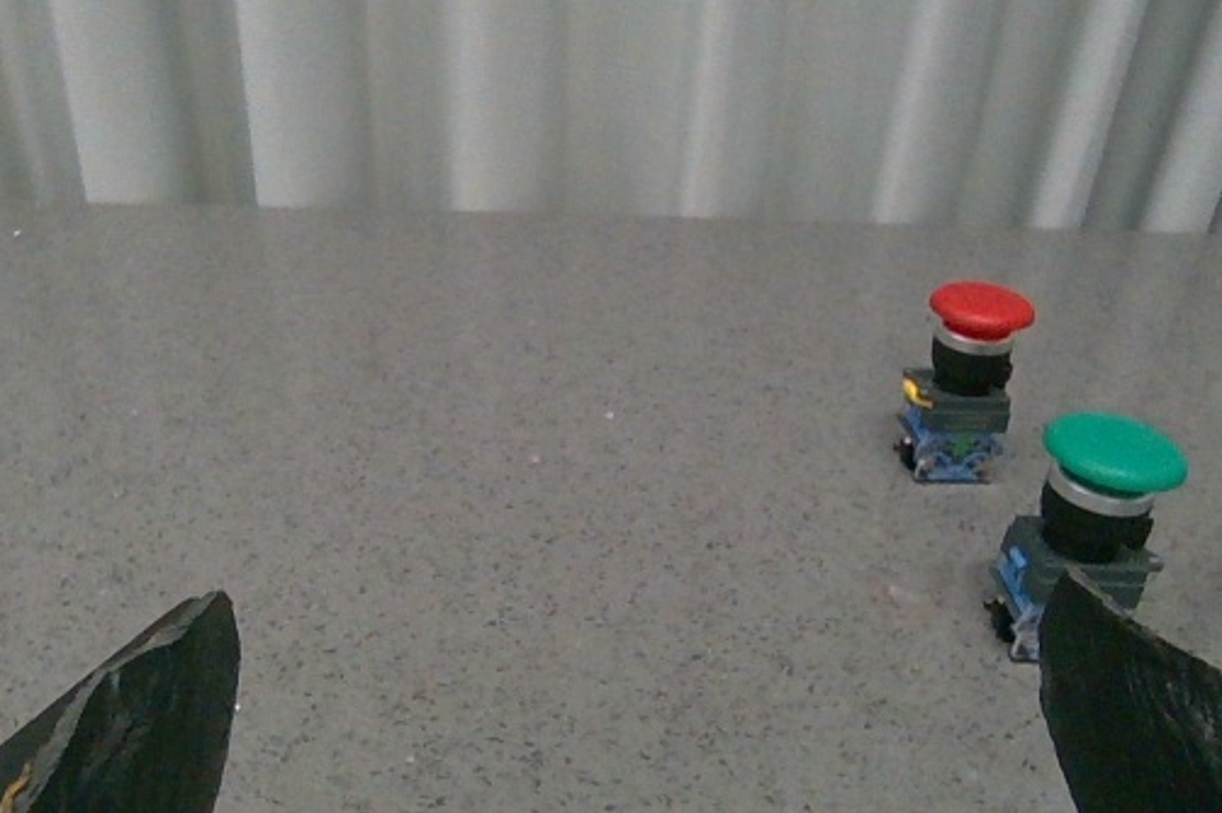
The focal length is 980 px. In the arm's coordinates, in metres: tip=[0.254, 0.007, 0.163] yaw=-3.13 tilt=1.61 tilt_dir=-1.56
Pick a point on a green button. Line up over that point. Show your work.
Green button: at (1091, 522)
Spot straight below the gripper: below the picture
Gap right in the picture: about 0.159 m
Gap up in the picture: about 0.156 m
Picture right, in the arm's axes = (cos(yaw), sin(yaw)) = (cos(-3.13), sin(-3.13)) = (-1.000, -0.012)
Picture up, in the arm's axes = (-sin(yaw), cos(yaw)) = (0.012, -1.000)
Move = gap right * picture right + gap up * picture up = 0.159 * (-1.000, -0.012) + 0.156 * (0.012, -1.000) = (-0.157, -0.158) m
New position = tip + move = (0.254, 0.007) + (-0.157, -0.158) = (0.097, -0.151) m
Length of the move = sqrt((-0.157)^2 + (-0.158)^2) = 0.223 m
Lined up before moving (within 0.02 m)? 0.223 >= 0.02, so no
